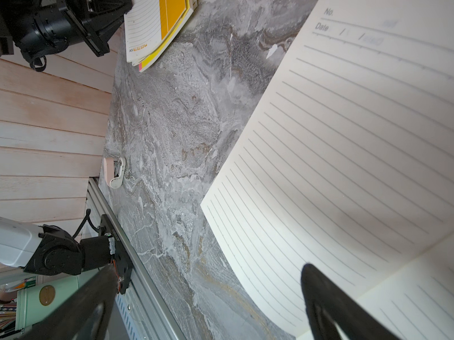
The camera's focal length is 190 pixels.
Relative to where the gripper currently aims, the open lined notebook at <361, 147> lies 10 centimetres to the right and 4 centimetres up.
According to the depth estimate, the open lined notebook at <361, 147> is 13 centimetres from the camera.
